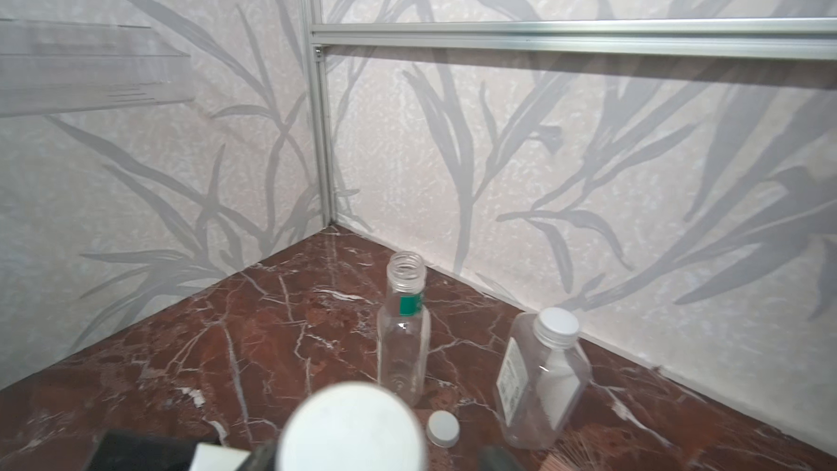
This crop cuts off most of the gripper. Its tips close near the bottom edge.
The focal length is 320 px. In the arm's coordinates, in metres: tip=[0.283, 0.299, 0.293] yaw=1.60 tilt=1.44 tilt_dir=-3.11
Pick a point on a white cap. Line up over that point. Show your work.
White cap: pixel (351, 461)
Where the gripper would land: (378, 458)
Gap right in the image ~ -0.007 m
Gap up in the image ~ -0.009 m
Image right, in the arm's axes = (cos(yaw), sin(yaw)) = (cos(1.60), sin(1.60)) = (-0.029, 1.000)
Image up, in the arm's axes = (-sin(yaw), cos(yaw)) = (-1.000, -0.029)
Move = gap right * image right + gap up * image up = -0.007 * (-0.029, 1.000) + (-0.009) * (-1.000, -0.029) = (0.009, -0.007) m
Goal = tip + move = (0.283, 0.299) + (0.009, -0.007) = (0.292, 0.292) m
Length of the move = sqrt(0.009**2 + (-0.007)**2) = 0.011 m
Already lined up (within 0.02 m)? 0.011 < 0.02, so yes
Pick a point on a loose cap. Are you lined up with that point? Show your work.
Loose cap: pixel (442, 428)
Where the gripper would land: (378, 458)
Gap right in the image ~ 0.076 m
Gap up in the image ~ 0.178 m
Image right, in the arm's axes = (cos(yaw), sin(yaw)) = (cos(1.60), sin(1.60)) = (-0.029, 1.000)
Image up, in the arm's axes = (-sin(yaw), cos(yaw)) = (-1.000, -0.029)
Move = gap right * image right + gap up * image up = 0.076 * (-0.029, 1.000) + 0.178 * (-1.000, -0.029) = (-0.180, 0.071) m
Goal = tip + move = (0.283, 0.299) + (-0.180, 0.071) = (0.103, 0.370) m
Length of the move = sqrt((-0.180)**2 + 0.071**2) = 0.193 m
Lined up (within 0.02 m)? 0.193 >= 0.02, so no
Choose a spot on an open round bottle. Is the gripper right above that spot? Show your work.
Open round bottle: pixel (402, 335)
Where the gripper would land: (378, 458)
Gap right in the image ~ 0.025 m
Gap up in the image ~ 0.214 m
Image right, in the arm's axes = (cos(yaw), sin(yaw)) = (cos(1.60), sin(1.60)) = (-0.029, 1.000)
Image up, in the arm's axes = (-sin(yaw), cos(yaw)) = (-1.000, -0.029)
Move = gap right * image right + gap up * image up = 0.025 * (-0.029, 1.000) + 0.214 * (-1.000, -0.029) = (-0.215, 0.019) m
Goal = tip + move = (0.283, 0.299) + (-0.215, 0.019) = (0.068, 0.318) m
Length of the move = sqrt((-0.215)**2 + 0.019**2) = 0.216 m
Lined up (within 0.02 m)? 0.216 >= 0.02, so no
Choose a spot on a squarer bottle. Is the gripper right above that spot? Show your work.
Squarer bottle: pixel (541, 378)
Where the gripper would land: (378, 458)
Gap right in the image ~ 0.162 m
Gap up in the image ~ 0.161 m
Image right, in the arm's axes = (cos(yaw), sin(yaw)) = (cos(1.60), sin(1.60)) = (-0.029, 1.000)
Image up, in the arm's axes = (-sin(yaw), cos(yaw)) = (-1.000, -0.029)
Move = gap right * image right + gap up * image up = 0.162 * (-0.029, 1.000) + 0.161 * (-1.000, -0.029) = (-0.166, 0.157) m
Goal = tip + move = (0.283, 0.299) + (-0.166, 0.157) = (0.117, 0.456) m
Length of the move = sqrt((-0.166)**2 + 0.157**2) = 0.228 m
Lined up (within 0.02 m)? 0.228 >= 0.02, so no
